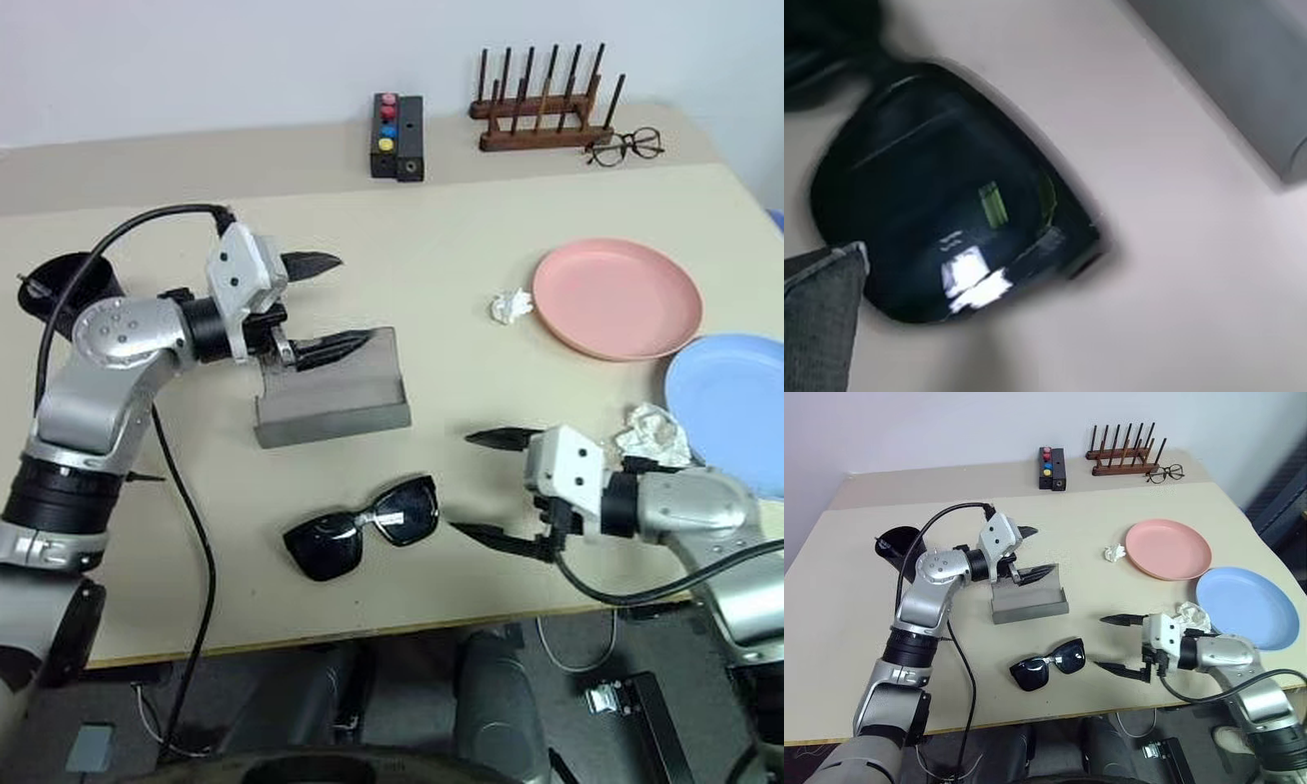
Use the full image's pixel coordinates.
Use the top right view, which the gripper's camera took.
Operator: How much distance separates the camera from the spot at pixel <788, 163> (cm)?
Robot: ~16.1 cm
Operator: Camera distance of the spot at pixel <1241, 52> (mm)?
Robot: ~179 mm
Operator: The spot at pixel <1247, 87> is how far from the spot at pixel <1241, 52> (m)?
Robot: ~0.009 m
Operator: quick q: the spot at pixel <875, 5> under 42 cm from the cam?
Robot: Yes
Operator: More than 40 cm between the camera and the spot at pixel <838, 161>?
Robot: No
